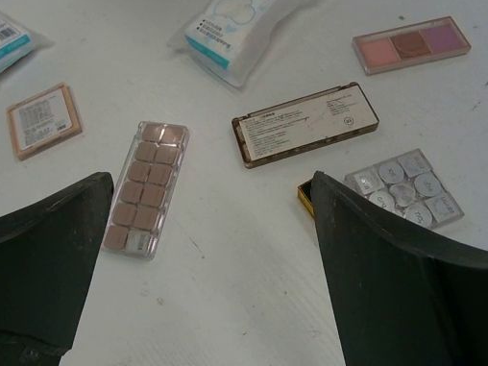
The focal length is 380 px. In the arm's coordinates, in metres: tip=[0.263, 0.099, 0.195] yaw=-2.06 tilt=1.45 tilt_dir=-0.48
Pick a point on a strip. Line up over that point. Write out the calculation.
Strip: at (147, 185)
Spot straight below the gripper: (246, 279)
Error right in the image ≈ -0.088 m
Error up in the image ≈ 0.081 m
Image right, in the arm's axes = (cos(yaw), sin(yaw)) = (cos(-2.06), sin(-2.06)) = (-0.470, -0.883)
Image up, in the arm's axes = (-sin(yaw), cos(yaw)) = (0.883, -0.470)
Move = error right × image right + error up × image up = -0.088 × (-0.470, -0.883) + 0.081 × (0.883, -0.470) = (0.113, 0.040) m
New position = tip + move = (0.263, 0.099) + (0.113, 0.040) = (0.376, 0.139) m
Length of the move = √(0.113² + 0.040²) = 0.120 m
Lined up already (within 0.02 m)? 0.120 ≥ 0.02, so no
